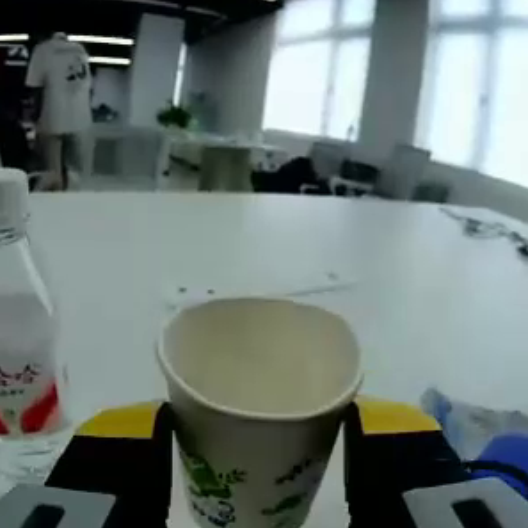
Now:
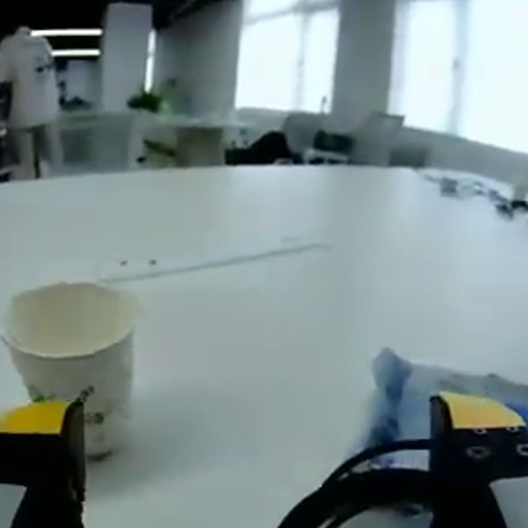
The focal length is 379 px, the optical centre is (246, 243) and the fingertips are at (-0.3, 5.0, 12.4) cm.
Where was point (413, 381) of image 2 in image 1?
[452, 415]
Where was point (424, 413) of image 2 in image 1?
[461, 442]
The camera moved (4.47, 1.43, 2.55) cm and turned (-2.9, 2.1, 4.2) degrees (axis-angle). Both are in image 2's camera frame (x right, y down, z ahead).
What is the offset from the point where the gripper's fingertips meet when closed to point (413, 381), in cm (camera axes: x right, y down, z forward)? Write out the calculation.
Same point in image 1: (452, 415)
Lens distortion: too large to triangulate
Depth ≈ 22.7 cm
Right of the camera ≈ 11.3 cm
Down from the camera ≈ 9.4 cm
From the fingertips = (right, down, depth) - fingertips = (11.3, 9.4, 22.7) - (-0.3, 5.0, 12.4) = (11.6, 4.4, 10.3) cm
Would the fingertips close on that exact spot? no
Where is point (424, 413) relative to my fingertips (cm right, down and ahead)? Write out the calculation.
Same point in image 1: (461, 442)
Lens distortion: too large to triangulate
Depth ≈ 20.4 cm
Right of the camera ≈ 11.2 cm
Down from the camera ≈ 10.8 cm
From the fingertips = (right, down, depth) - fingertips = (11.2, 10.8, 20.4) - (-0.3, 5.0, 12.4) = (11.5, 5.8, 8.0) cm
Would the fingertips close on that exact spot? no
